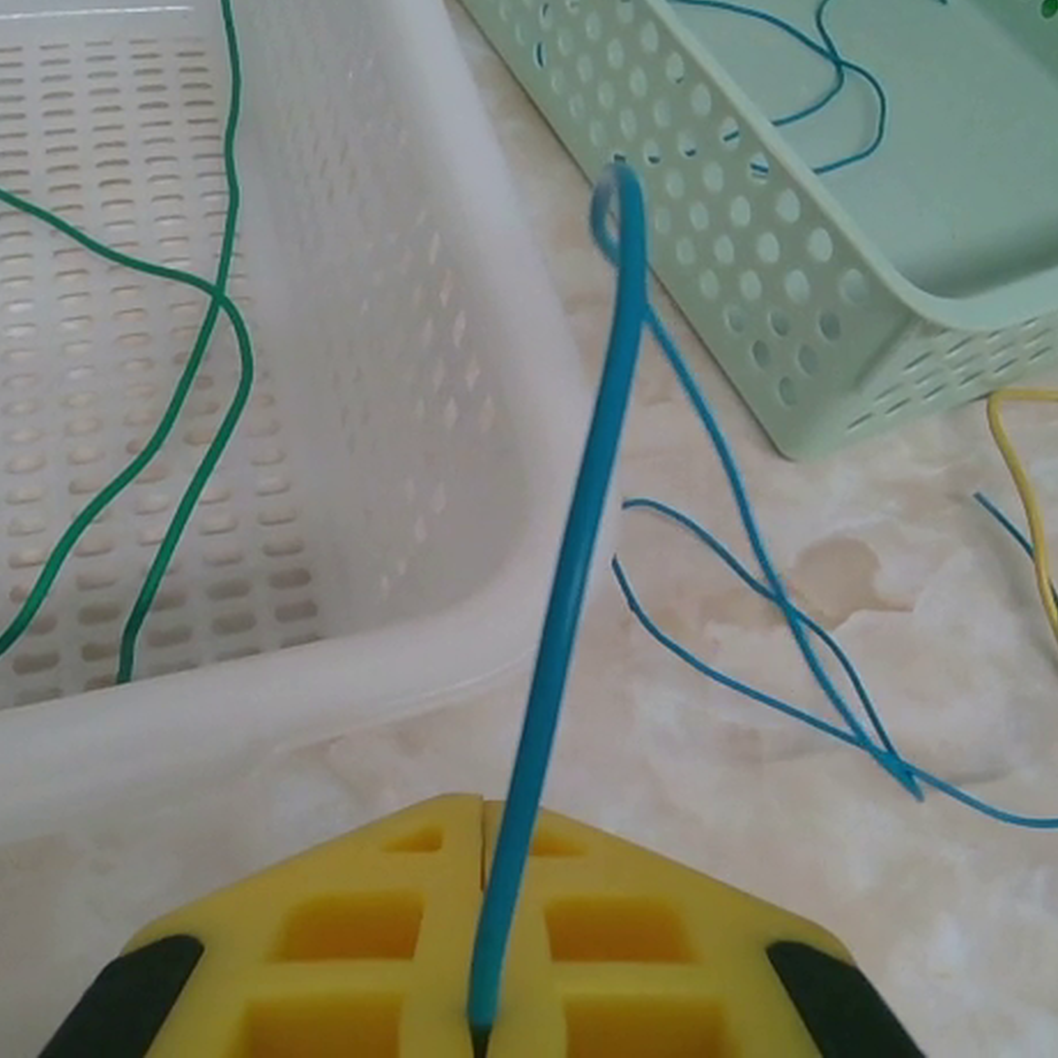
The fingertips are 12.6 centimeters off the work surface.
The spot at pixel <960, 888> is 0.0 centimeters above the work surface.
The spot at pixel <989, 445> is 0.0 centimeters above the work surface.
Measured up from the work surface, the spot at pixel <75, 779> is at 10.7 centimeters.
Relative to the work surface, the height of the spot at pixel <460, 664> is 10.5 centimeters.
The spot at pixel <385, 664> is 10.6 centimeters above the work surface.
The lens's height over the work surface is 22.4 centimeters.
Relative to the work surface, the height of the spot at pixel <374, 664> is 10.6 centimeters.
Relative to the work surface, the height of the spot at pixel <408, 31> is 10.5 centimeters.
